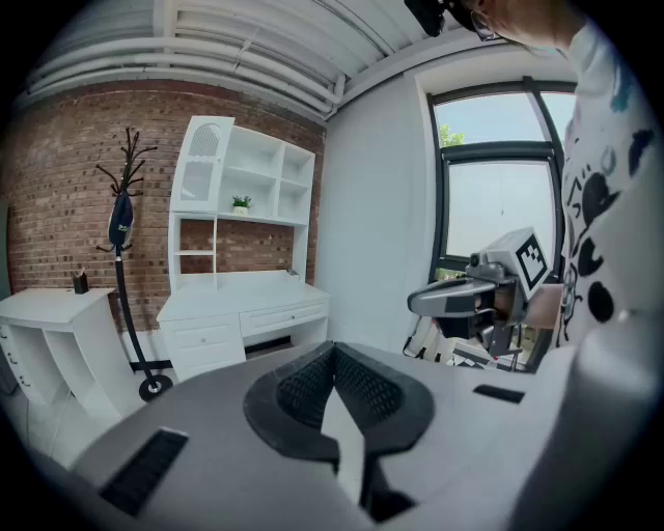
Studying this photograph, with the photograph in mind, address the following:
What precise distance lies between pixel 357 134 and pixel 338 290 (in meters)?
1.55

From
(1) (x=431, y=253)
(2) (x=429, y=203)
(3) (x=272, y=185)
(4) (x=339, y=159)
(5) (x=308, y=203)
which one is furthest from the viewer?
(4) (x=339, y=159)

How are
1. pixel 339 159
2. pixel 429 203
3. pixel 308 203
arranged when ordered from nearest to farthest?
pixel 429 203 < pixel 308 203 < pixel 339 159

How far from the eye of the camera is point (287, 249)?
1.54 m

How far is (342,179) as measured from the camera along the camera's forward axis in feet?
4.66

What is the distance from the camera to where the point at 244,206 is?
3.534 ft

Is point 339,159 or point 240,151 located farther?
point 339,159

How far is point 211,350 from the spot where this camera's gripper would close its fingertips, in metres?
0.90

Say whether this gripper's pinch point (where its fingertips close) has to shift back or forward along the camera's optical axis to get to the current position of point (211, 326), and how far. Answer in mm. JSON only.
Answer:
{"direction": "forward", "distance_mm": 513}

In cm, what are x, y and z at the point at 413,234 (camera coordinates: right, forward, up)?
(54.2, 95.5, 20.2)

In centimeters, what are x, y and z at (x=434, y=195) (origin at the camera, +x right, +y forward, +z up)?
(73.4, 94.9, 50.1)

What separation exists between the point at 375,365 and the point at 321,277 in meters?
1.66

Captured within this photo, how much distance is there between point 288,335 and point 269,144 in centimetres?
187.4

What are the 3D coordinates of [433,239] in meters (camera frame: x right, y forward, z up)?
(0.742, 1.019, 0.193)

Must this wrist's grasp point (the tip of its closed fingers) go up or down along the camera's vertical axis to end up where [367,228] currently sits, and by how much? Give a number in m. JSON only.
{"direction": "up", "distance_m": 0.353}

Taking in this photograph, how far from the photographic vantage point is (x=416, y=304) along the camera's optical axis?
0.568 feet

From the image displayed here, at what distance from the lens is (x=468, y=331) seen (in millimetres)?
170

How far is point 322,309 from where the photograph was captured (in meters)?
1.07

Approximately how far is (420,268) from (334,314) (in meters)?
0.97

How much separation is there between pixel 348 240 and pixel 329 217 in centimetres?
36.7

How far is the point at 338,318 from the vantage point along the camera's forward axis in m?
1.52

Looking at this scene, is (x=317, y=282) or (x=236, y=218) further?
(x=317, y=282)

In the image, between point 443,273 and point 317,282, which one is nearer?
point 443,273

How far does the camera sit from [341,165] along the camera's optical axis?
55.89 inches

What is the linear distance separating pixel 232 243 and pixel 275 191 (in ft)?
1.85

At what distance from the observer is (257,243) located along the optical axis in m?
1.34

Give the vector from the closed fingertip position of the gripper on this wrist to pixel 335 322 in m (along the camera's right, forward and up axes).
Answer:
(0.038, 1.451, -0.530)
